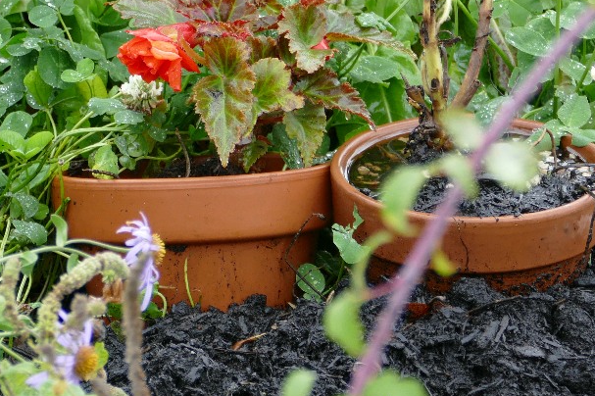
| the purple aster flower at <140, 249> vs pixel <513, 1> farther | Pixel <513, 1> |
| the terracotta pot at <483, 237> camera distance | 106.8 centimeters |
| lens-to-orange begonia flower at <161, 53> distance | 111.6 centimeters |
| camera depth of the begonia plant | 112.1 centimeters |
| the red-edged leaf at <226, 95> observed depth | 112.1 centimeters |
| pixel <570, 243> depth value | 108.7 centimeters |
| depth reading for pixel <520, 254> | 107.4 centimeters |
